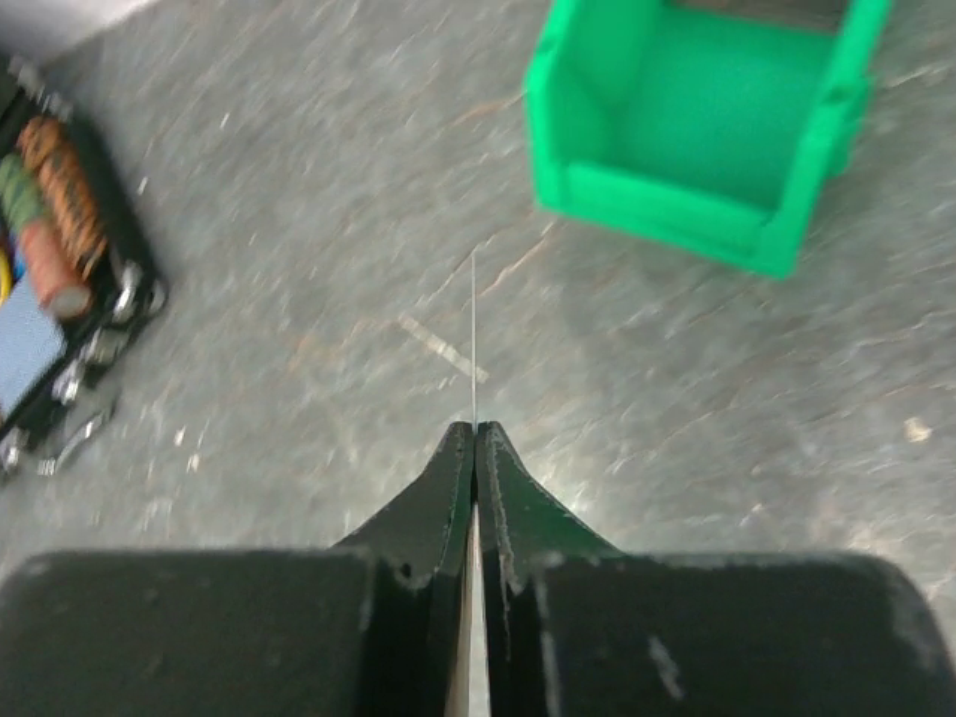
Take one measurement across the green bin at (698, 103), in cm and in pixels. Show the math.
Real size ~ 13.5 cm
Edge pixels: (532, 138), (853, 138)
Size in the image = 853 - 532 = 321 px
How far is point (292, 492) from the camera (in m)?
0.417
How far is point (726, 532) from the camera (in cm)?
29.4
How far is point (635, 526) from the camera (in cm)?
31.4
